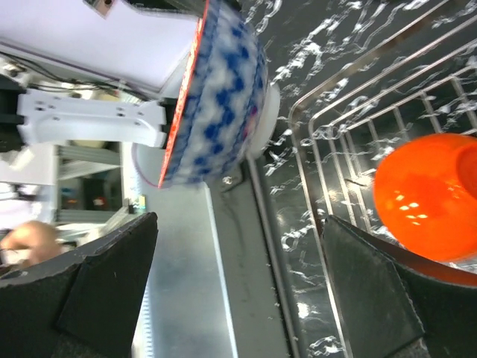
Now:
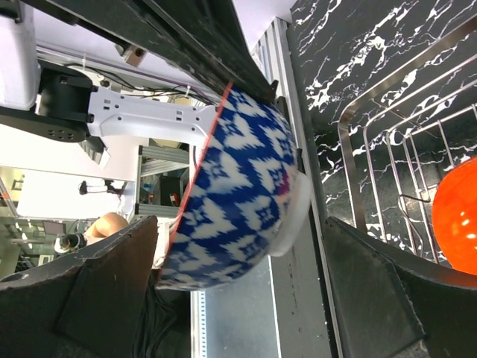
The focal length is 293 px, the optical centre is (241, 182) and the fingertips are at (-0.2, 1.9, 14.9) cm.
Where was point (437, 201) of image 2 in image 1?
[378, 182]
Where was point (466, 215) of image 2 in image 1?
[402, 191]
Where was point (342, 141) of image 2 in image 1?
[294, 133]
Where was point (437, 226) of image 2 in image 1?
[379, 206]
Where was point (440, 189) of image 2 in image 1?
[378, 171]
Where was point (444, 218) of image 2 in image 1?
[386, 196]
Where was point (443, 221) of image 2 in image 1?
[386, 198]
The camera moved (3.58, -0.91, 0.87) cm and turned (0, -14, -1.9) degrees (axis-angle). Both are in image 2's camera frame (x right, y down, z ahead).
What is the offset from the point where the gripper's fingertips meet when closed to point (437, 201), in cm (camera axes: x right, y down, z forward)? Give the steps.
In image 1: (378, 182)
Lens distortion: small
With the camera's turn undone = (378, 182) rotated by (0, 14, 1.9) degrees = (479, 189)
Shift in x = 479 - 437 = 42 px
Pixels from centre = 479 - 241 = 238 px
Depth = (focal length * move right - pixels from centre * move ahead) / shift = (293 * 3.58 - 238 * 0.87) / 42 = (1048.94 - 207.06) / 42 = 841.88 / 42 = 20.0 cm
Right of the camera ~ 13.6 cm
Down from the camera ~ 1.3 cm
From the fingertips = (right, down, depth) - fingertips = (13.6, 1.3, 20.0) - (-0.2, 1.9, 14.9) = (13.8, -0.6, 5.1) cm
Would the fingertips close on that exact spot? no
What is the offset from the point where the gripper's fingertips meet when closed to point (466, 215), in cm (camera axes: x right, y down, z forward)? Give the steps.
In image 1: (402, 191)
Lens distortion: small
With the camera's turn undone = (402, 191) rotated by (0, 14, 1.9) degrees = (512, 200)
Shift in x = 512 - 466 = 46 px
Pixels from centre = 512 - 241 = 271 px
Depth = (focal length * move right - pixels from centre * move ahead) / shift = (293 * 3.58 - 271 * 0.87) / 46 = (1048.94 - 235.77) / 46 = 813.17 / 46 = 17.7 cm
Right of the camera ~ 13.8 cm
Down from the camera ~ 2.0 cm
From the fingertips = (right, down, depth) - fingertips = (13.8, 2.0, 17.7) - (-0.2, 1.9, 14.9) = (14.0, 0.1, 2.8) cm
Would the fingertips close on that exact spot? no
